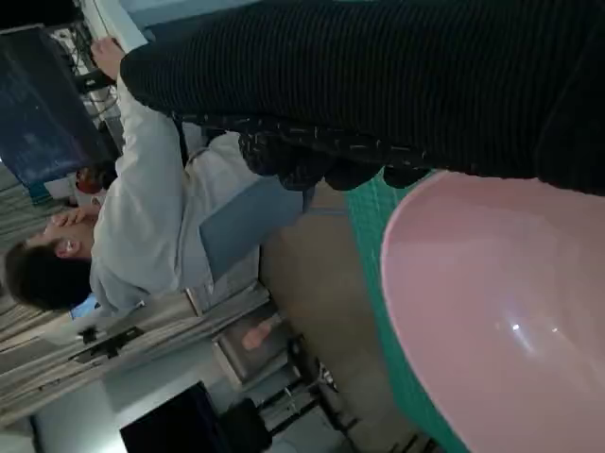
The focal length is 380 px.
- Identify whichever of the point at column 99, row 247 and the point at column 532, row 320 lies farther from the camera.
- The point at column 99, row 247
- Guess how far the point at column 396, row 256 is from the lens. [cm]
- 23.2 cm
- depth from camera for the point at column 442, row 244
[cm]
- 22.8 cm
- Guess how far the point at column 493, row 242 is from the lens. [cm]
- 22.2 cm
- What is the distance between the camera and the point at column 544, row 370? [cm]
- 22.6 cm
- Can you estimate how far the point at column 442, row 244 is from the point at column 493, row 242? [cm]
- 2.9 cm
